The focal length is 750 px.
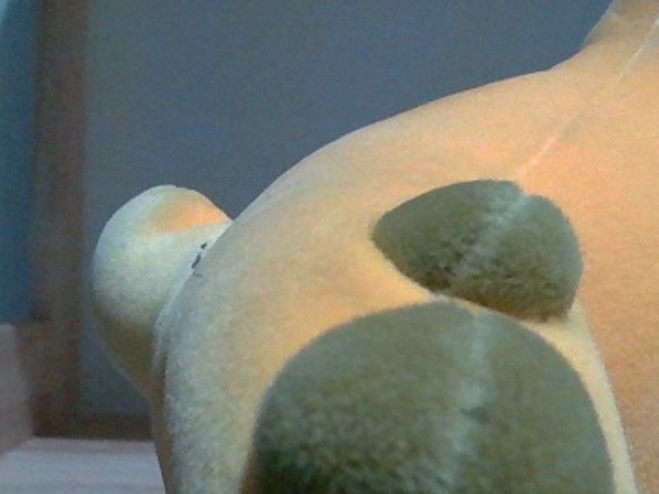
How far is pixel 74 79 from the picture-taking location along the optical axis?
1.793 feet

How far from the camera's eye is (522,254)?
62 millimetres

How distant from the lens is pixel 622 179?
0.121 meters

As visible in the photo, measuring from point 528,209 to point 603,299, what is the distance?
50 millimetres

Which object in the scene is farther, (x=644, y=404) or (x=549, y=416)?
(x=644, y=404)

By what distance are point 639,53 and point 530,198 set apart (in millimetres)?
111

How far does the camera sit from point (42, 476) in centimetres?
36.2

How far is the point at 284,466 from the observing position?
0.052 m

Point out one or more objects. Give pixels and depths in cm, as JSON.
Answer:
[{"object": "orange-yellow plush animal", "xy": [459, 436], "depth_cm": 4.9}]

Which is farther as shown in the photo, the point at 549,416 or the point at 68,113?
the point at 68,113

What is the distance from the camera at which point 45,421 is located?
1.566ft

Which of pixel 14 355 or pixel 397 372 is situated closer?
pixel 397 372

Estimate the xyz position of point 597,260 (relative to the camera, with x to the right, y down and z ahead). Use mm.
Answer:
(39, 2, 111)

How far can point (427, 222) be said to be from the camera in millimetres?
67

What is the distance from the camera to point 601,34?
0.553 ft

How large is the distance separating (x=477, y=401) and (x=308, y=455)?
12mm

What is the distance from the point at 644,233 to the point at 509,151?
25 millimetres

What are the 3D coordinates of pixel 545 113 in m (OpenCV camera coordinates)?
(0.036, -0.022, 0.128)
